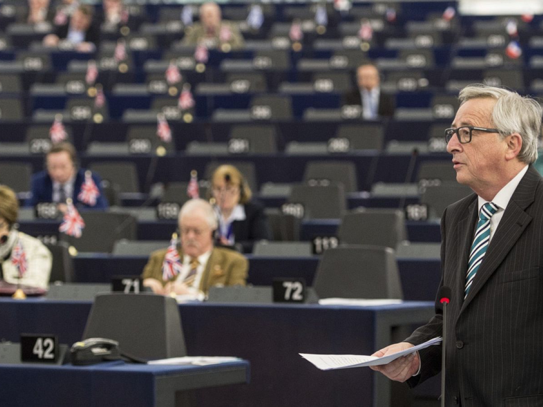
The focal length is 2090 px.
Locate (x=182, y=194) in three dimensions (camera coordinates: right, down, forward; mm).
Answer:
(-604, -60, 14188)

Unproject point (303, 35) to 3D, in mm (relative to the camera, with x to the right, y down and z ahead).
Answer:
(394, -2075, 25752)

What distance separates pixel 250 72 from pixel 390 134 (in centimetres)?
418

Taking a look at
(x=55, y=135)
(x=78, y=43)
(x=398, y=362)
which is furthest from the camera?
(x=78, y=43)

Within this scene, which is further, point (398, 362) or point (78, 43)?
point (78, 43)

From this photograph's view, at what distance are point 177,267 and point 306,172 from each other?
5431 millimetres

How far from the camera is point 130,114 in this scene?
745 inches

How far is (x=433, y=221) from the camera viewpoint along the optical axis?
12131 mm

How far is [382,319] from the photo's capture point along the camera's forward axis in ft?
25.7

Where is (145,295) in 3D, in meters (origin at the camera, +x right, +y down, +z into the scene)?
(-0.48, 0.35, 7.91)

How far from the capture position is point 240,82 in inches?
823

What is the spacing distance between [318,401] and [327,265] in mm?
1617

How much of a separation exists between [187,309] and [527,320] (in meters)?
4.41

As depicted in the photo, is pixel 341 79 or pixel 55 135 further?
pixel 341 79

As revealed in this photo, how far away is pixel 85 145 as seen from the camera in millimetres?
17908

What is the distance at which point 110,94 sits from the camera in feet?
66.5

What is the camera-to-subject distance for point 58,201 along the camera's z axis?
1380cm

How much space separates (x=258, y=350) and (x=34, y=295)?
5.86ft

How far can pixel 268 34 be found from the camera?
86.8 feet

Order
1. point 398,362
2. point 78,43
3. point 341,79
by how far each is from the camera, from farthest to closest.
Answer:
point 78,43 > point 341,79 > point 398,362

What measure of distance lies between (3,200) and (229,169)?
96.0 inches

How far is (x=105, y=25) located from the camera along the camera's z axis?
26.8 m

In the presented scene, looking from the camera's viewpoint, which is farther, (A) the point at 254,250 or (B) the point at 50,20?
(B) the point at 50,20
